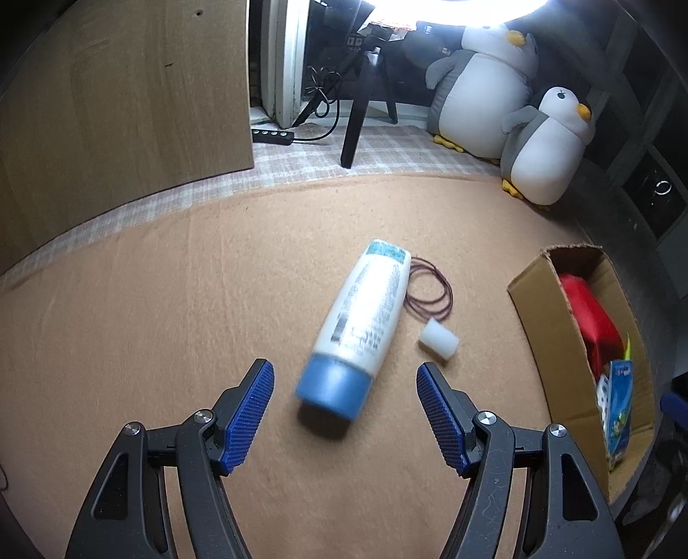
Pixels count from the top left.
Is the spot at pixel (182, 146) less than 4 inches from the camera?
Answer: no
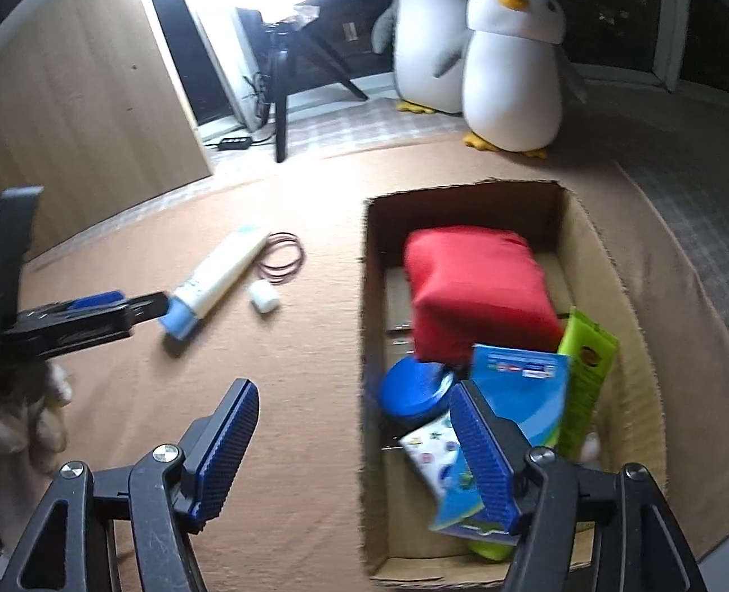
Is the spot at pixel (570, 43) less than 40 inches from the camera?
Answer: yes
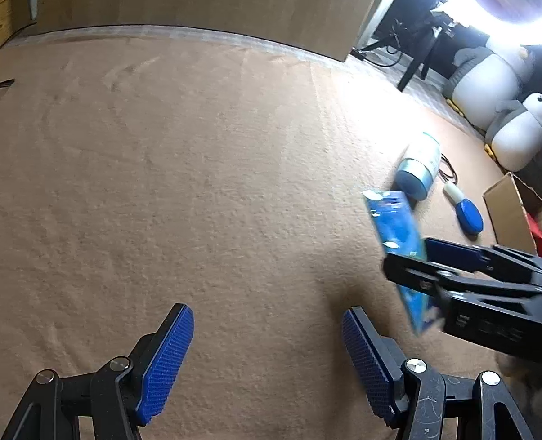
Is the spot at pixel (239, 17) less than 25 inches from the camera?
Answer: yes
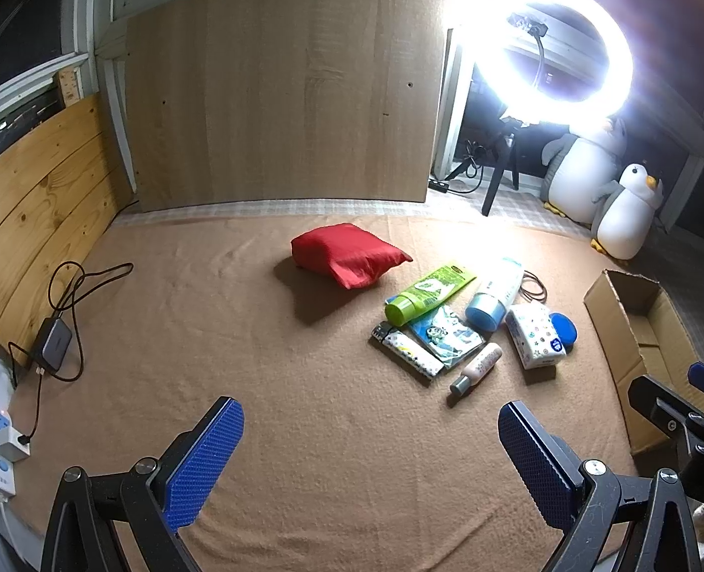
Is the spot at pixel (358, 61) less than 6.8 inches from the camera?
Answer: no
